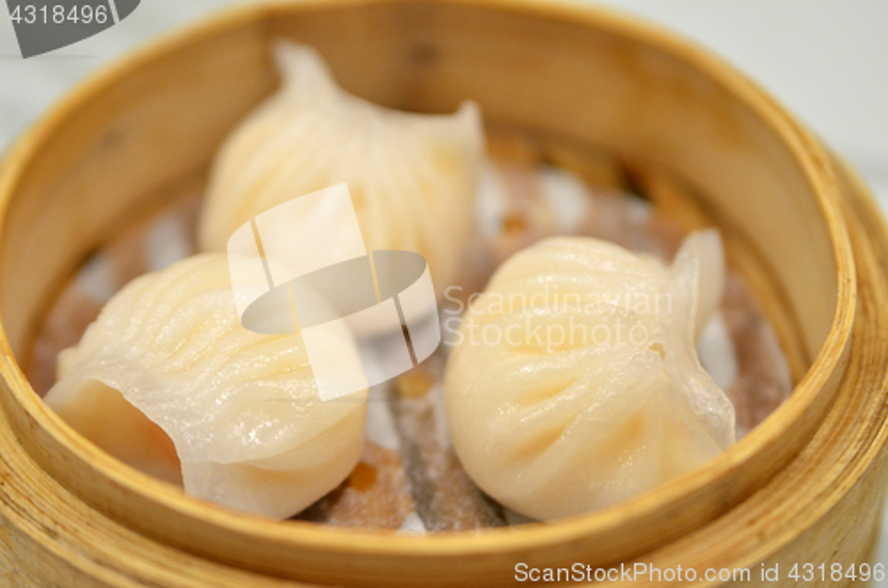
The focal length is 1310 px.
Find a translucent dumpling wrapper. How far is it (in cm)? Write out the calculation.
Position in the image: (210, 393)
Edges: (86, 333), (352, 468)
Apparent size = √((352 - 86)² + (468 - 333)²) = 298 px
Physical size ≈ 4.8 cm
Depth = focal length × physical size / apparent size = 1310 × 4.8 / 298 = 21.1 cm
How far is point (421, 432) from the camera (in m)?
0.24
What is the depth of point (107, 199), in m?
0.27
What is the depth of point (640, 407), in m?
0.20
